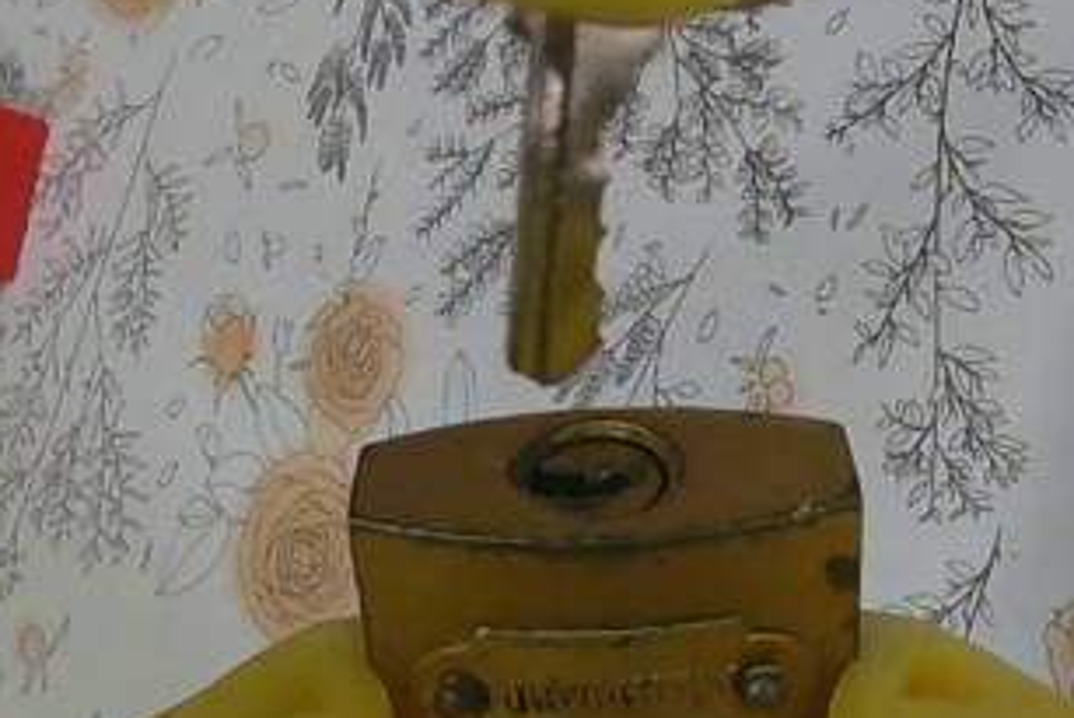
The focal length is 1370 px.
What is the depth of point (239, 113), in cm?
33.2
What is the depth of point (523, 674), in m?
0.078
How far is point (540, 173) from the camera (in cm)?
6.7
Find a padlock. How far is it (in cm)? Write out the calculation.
Position in the image: (606, 628)
Edge pixels: (365, 632), (855, 632)
Span in pixels = 855 − 365 = 490 px
Real span ≈ 2.9 cm
Depth = focal length × real span ÷ span in pixels = 1370 × 2.9 ÷ 490 = 8.1 cm
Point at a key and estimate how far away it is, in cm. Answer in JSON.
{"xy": [561, 204], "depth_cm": 6.7}
